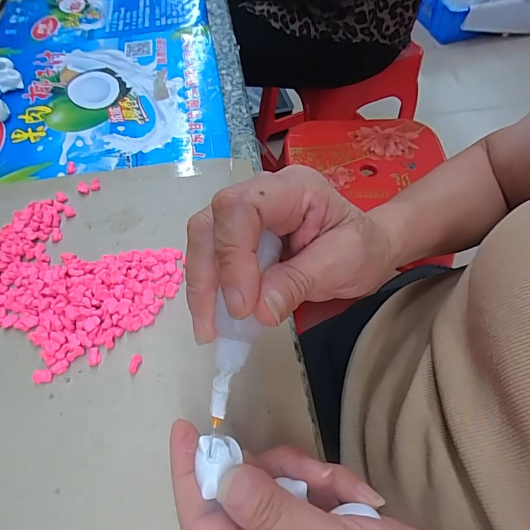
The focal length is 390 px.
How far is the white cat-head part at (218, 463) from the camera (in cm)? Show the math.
Endpoints: (213, 435), (213, 499)
Real size ~ 2.9 cm
Size in pixels = 499 - 435 = 64 px
Distance = focal length * real size / size in pixels = 390 * 2.9 / 64 = 17.7 cm
